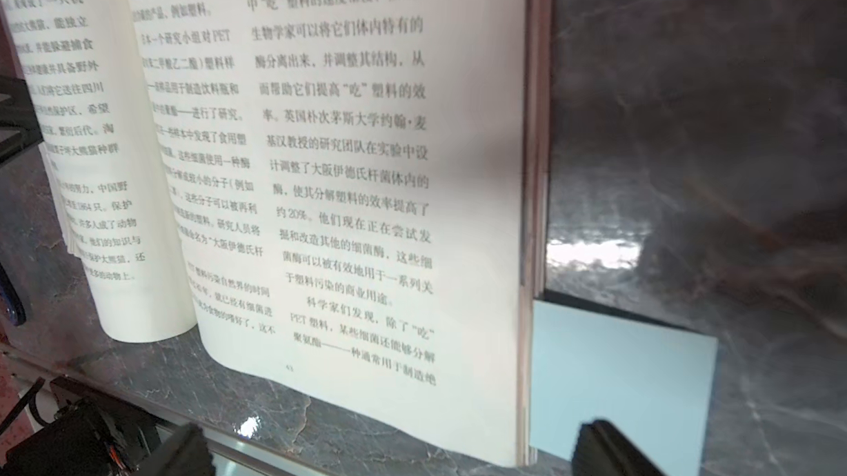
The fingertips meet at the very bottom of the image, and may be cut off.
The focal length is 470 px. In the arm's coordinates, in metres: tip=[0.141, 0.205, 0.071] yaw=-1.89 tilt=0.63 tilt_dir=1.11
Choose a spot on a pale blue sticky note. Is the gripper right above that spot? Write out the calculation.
Pale blue sticky note: pixel (623, 370)
Where the gripper would land: (509, 301)
Gap right in the image ≈ 0.033 m
Gap up in the image ≈ -0.011 m
Image right, in the arm's axes = (cos(yaw), sin(yaw)) = (cos(-1.89), sin(-1.89)) = (-0.314, -0.949)
Image up, in the arm's axes = (-sin(yaw), cos(yaw)) = (0.949, -0.314)
Move = gap right · image right + gap up · image up = 0.033 · (-0.314, -0.949) + (-0.011) · (0.949, -0.314) = (-0.021, -0.028) m
New position = tip + move = (0.141, 0.205) + (-0.021, -0.028) = (0.120, 0.177) m
Distance to move = √((-0.021)² + (-0.028)²) = 0.035 m
Lined up (within 0.02 m)? 0.035 ≥ 0.02, so no
